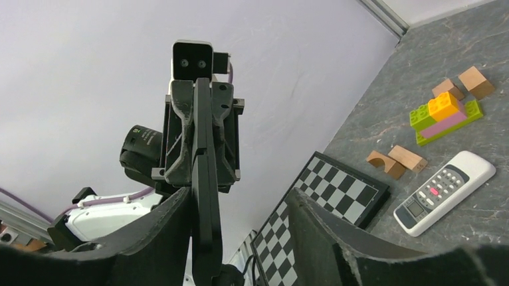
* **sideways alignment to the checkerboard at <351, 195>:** 8.0 inches to the right
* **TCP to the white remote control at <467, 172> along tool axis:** 5.4 inches
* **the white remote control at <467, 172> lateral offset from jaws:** 11.4 inches to the right
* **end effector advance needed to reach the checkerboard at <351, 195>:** 8.1 inches
